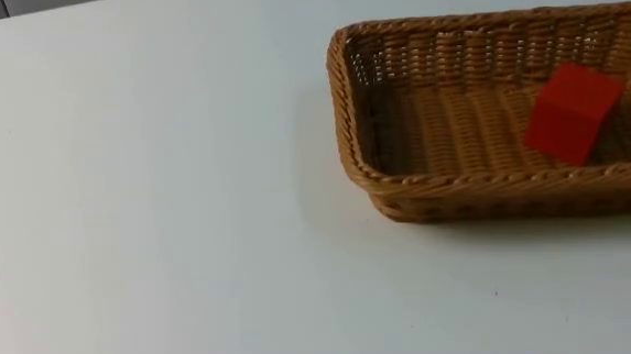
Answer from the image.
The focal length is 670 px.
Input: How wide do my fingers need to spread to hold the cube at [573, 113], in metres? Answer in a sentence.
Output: To fit around the cube at [573, 113], the fingers should spread 0.050 metres.
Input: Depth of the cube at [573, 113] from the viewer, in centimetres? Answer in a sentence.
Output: The cube at [573, 113] lies at roughly 51.2 centimetres from the camera.
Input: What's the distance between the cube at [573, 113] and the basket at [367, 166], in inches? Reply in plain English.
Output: Straight-line distance, the cube at [573, 113] to the basket at [367, 166]: 6.6 inches.
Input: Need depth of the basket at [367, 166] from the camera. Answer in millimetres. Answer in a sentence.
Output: The camera sees the basket at [367, 166] at a depth of 475 millimetres.
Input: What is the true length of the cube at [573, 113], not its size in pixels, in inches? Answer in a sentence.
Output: Measured end to end, the cube at [573, 113] is approximately 2.9 inches.
